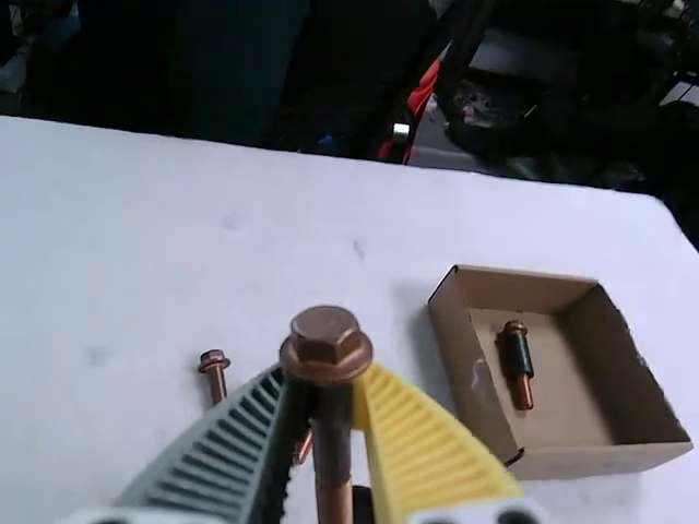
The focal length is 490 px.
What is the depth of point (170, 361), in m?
0.309
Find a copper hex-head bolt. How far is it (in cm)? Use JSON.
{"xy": [518, 366], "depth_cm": 38.3}
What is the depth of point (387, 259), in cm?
42.2
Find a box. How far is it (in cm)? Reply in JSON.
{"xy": [601, 419], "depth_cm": 39.3}
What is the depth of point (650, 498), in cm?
36.4
